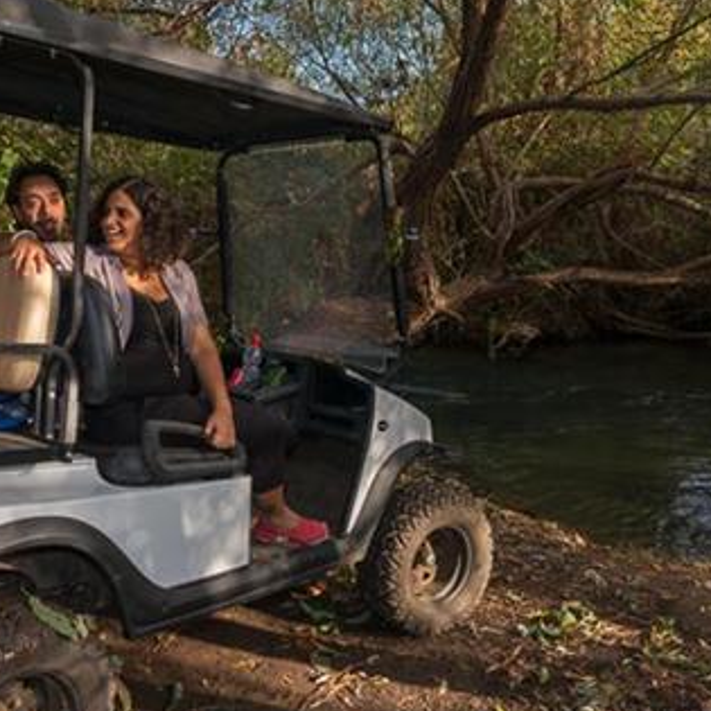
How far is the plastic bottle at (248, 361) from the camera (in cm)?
353.5
